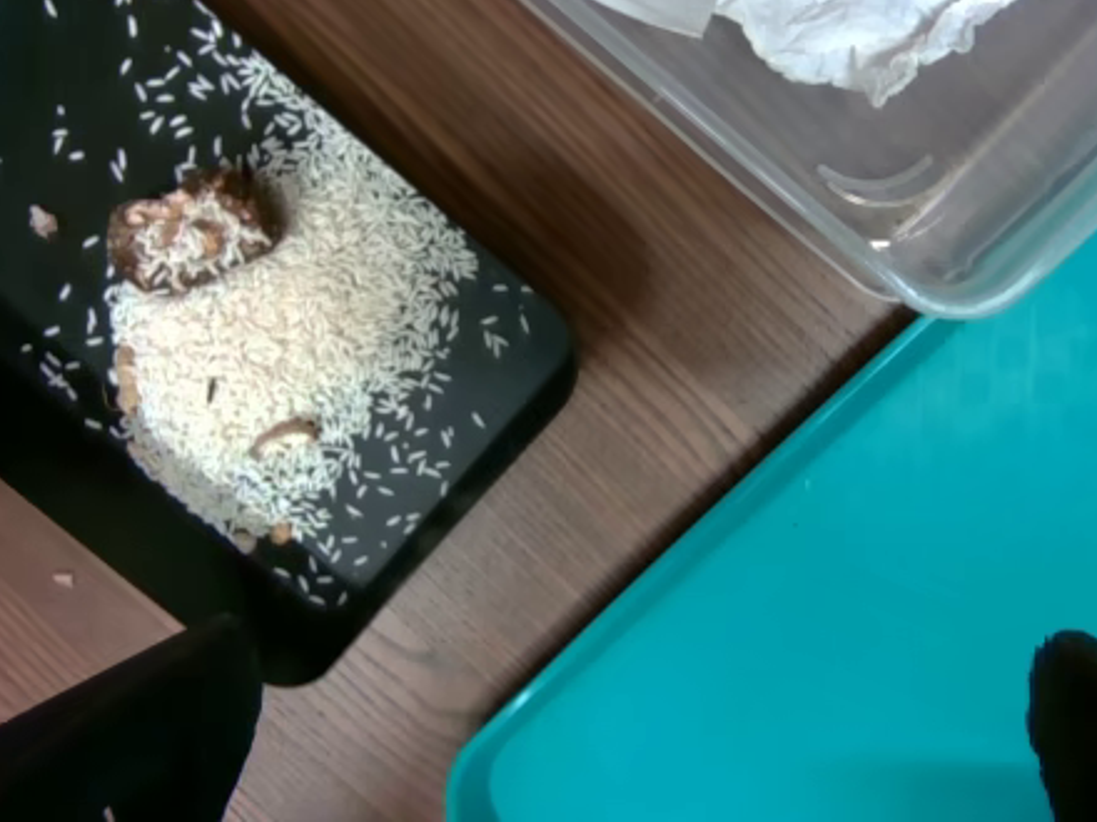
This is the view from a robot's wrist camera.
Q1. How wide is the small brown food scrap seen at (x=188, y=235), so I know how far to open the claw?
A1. 3.2 centimetres

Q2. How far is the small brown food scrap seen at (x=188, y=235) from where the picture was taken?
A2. 28.4 centimetres

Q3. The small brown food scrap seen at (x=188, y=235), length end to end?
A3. 6.3 centimetres

